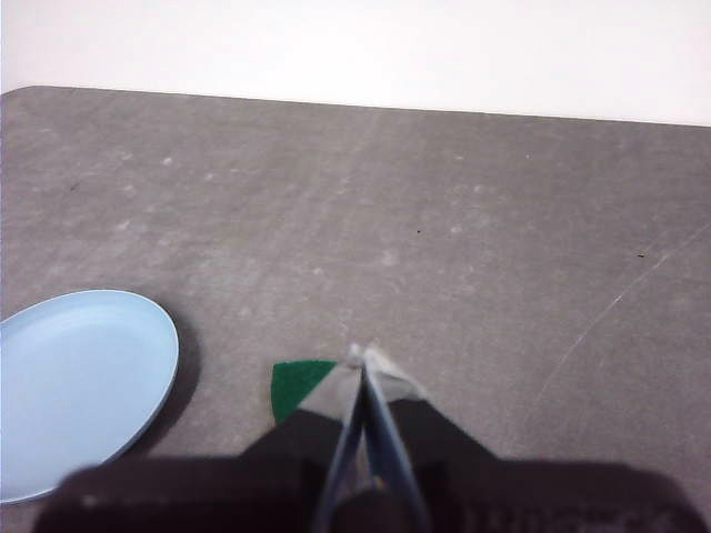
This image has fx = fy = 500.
[request] Please report the distance between the lens and the plate located at (x=78, y=383). Round it. Don't use digits.
[reply] Forty-two centimetres.
[request] What distance separates the cloth located at (x=298, y=384) from the camera? Round it. Don't use digits.
[reply] Thirty-eight centimetres.
[request] Distance of the cloth located at (x=298, y=384) relative to the surface at (x=130, y=101)? Round it. Don't use digits.
[reply] Sixty-eight centimetres.
